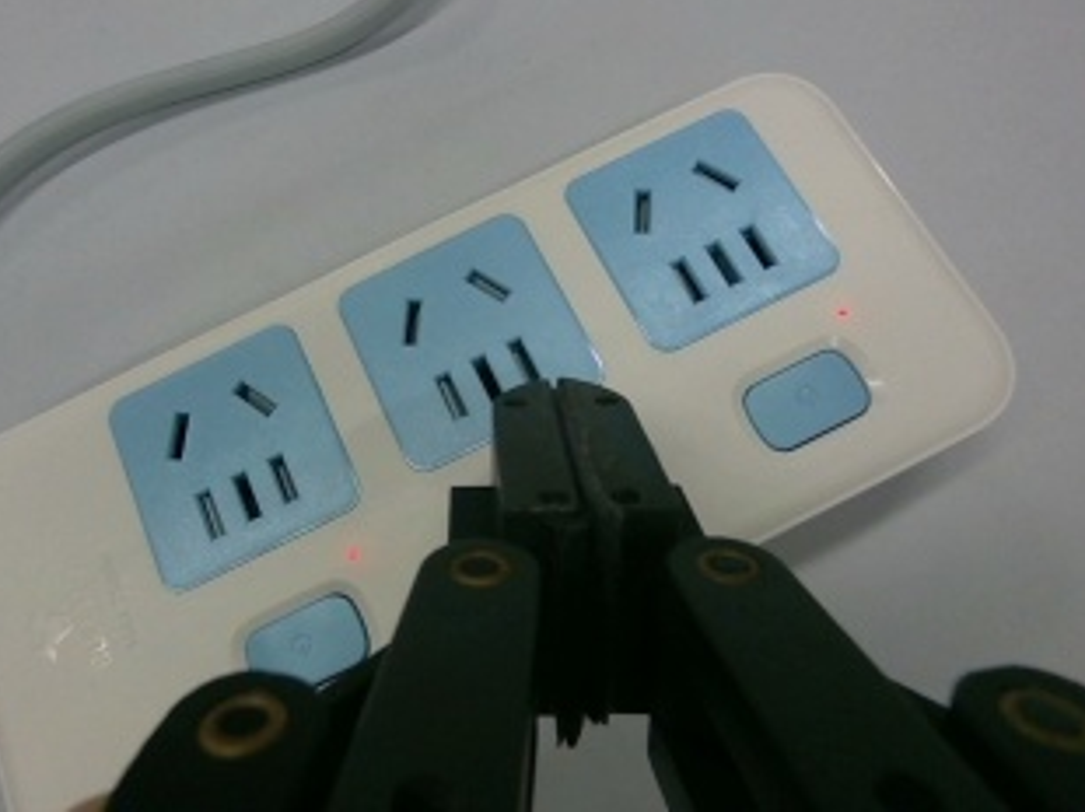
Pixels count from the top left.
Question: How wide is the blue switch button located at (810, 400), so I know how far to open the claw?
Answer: The blue switch button located at (810, 400) has a width of 11 mm.

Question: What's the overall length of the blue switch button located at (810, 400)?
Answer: At full length, the blue switch button located at (810, 400) measures close to 18 mm.

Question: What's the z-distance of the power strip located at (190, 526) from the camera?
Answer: The z-distance from the camera to the power strip located at (190, 526) is 120 mm.

